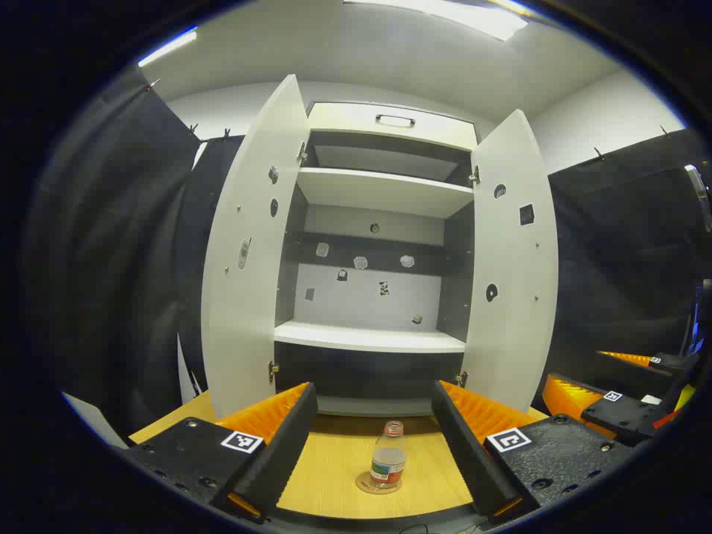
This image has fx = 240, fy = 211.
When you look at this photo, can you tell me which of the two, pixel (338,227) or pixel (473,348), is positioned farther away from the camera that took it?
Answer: pixel (338,227)
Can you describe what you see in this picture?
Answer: A fisheye view shows an open white cabinet with stickers inside it, standing behind a light wooden surface with a small bottle on a round coaster, with black and orange gripper fingers in the foreground.
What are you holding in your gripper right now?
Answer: Nothing, my gripper fingers are open and empty.
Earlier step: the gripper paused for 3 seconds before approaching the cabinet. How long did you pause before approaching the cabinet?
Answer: I paused for 3 seconds.
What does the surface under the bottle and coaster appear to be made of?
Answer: It appears to be made of light-coloured wood.
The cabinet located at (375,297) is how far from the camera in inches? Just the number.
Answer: 31.3
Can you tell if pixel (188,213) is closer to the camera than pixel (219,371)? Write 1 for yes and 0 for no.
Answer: 0
